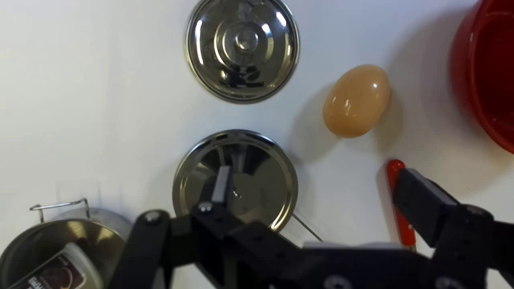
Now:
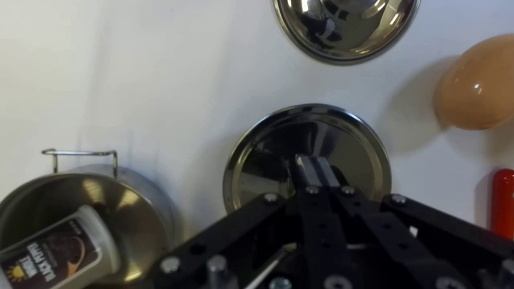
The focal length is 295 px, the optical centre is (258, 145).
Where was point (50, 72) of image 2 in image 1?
[27, 146]
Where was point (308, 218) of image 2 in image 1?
on the gripper
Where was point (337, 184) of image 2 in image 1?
on the gripper
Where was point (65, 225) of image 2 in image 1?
[55, 260]
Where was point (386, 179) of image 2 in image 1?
[294, 182]
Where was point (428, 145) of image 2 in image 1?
[331, 150]
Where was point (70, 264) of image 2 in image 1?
[62, 288]
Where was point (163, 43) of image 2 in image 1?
[111, 109]
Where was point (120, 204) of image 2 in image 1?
[99, 237]
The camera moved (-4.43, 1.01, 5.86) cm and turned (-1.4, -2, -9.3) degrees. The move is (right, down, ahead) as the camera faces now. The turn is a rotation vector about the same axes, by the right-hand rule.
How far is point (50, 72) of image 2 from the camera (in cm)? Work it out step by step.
Same point in image 1: (27, 146)
Lens distortion: small
Without the rotation = (27, 146) rotated by (1.4, 2, 9.3) degrees = (46, 103)
Disparity in y = 103 - 72 = 31 px
Pixels from centre = 103 - 145 = -42 px
Depth = (focal length * move down - pixels from centre * move ahead) / disparity = (295 * 1.01 - (-42) * 5.86) / 31 = (297.95 - (-246.12)) / 31 = 544.07 / 31 = 17.6 cm
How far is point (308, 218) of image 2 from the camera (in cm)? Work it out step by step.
Same point in image 1: it moves with the camera, so can't triangulate
Depth ~ 10.3 cm
